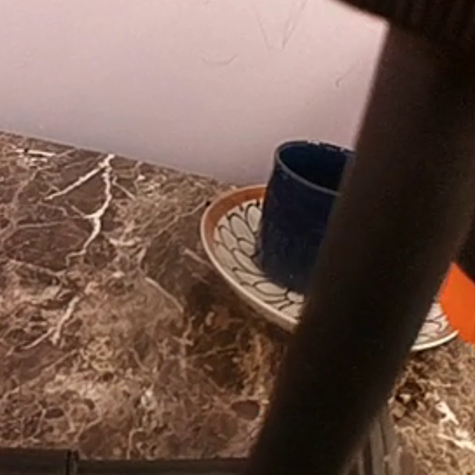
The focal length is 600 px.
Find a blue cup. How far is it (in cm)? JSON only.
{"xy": [292, 213], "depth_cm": 39.4}
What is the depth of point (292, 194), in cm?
38.7
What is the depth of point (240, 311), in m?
0.409
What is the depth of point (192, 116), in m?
0.625
